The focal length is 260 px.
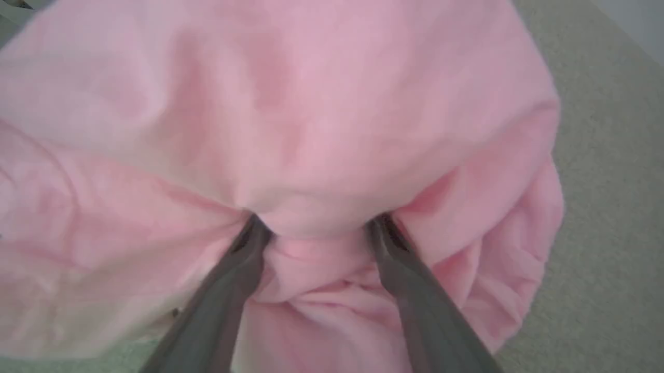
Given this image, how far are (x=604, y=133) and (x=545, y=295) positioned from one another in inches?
4.85

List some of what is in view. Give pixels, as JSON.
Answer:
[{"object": "garment", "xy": [311, 103]}]

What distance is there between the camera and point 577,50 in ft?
0.592

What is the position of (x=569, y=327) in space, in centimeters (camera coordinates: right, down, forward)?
(12.5, 7.6, 12.4)

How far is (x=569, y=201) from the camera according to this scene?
141mm

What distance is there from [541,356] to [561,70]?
0.599ft

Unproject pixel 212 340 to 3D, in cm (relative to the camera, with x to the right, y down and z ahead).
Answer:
(-2.6, 3.6, 5.7)

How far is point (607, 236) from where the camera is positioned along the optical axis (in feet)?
0.458

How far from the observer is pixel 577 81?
17.1 centimetres

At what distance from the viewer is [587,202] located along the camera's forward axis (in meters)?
0.143

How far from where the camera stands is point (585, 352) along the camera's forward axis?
0.400 ft

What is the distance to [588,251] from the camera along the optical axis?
135 millimetres

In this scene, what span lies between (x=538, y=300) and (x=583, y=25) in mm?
221

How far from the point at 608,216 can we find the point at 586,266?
3.8 centimetres

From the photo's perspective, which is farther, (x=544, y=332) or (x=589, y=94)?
(x=589, y=94)

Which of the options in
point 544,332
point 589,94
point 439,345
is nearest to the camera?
point 439,345

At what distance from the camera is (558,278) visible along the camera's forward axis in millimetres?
129
